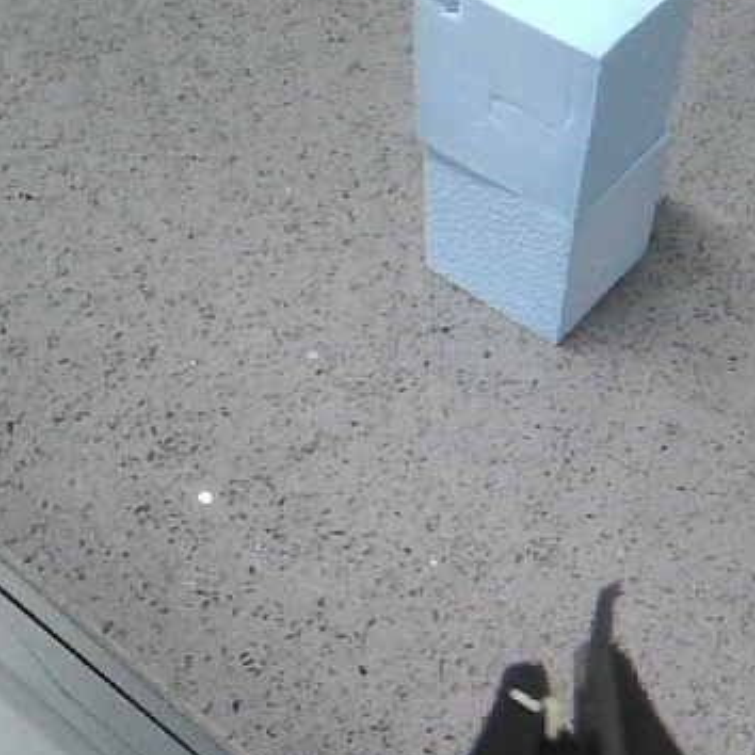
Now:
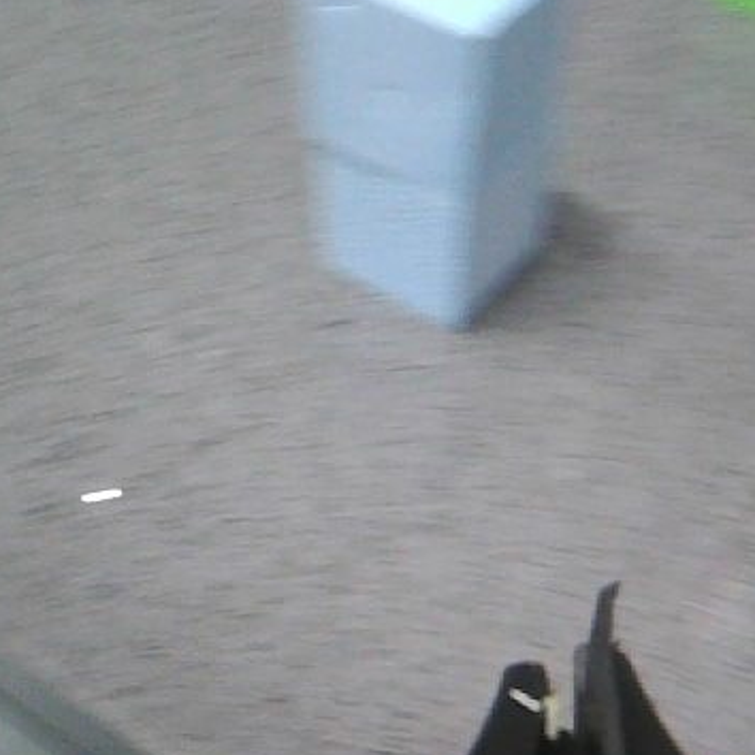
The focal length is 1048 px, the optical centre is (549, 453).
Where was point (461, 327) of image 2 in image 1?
[564, 342]
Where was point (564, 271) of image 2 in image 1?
[673, 288]
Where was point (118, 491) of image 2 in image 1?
[222, 495]
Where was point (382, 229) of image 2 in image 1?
[496, 238]
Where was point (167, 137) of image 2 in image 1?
[270, 122]
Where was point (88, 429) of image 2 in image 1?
[187, 431]
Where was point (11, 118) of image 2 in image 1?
[112, 93]
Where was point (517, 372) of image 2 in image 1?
[623, 393]
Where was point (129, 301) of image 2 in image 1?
[229, 296]
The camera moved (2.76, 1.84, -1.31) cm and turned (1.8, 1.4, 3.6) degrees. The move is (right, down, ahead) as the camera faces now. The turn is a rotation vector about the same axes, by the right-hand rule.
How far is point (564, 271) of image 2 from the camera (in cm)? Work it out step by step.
Match in image 1: (673, 288)
Lens distortion: small
With the camera's turn undone = (673, 288) rotated by (-1.8, -1.4, -3.6) degrees = (637, 315)
Parallax in x = 637 - 564 = 73 px
Pixels from centre = 637 - 549 = 88 px
Depth = (focal length * move right - pixels from centre * move ahead) / parallax = (1048 * 2.76 - 88 * (-1.31)) / 73 = (2892.48 - (-115.28)) / 73 = 3007.76 / 73 = 41.2 cm
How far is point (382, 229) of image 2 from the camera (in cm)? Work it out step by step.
Match in image 1: (496, 238)
Lens distortion: small
With the camera's turn undone = (496, 238) rotated by (-1.8, -1.4, -3.6) degrees = (458, 276)
Parallax in x = 458 - 382 = 76 px
Pixels from centre = 458 - 549 = -91 px
Depth = (focal length * move right - pixels from centre * move ahead) / parallax = (1048 * 2.76 - (-91) * (-1.31)) / 76 = (2892.48 - 119.21) / 76 = 2773.27 / 76 = 36.5 cm
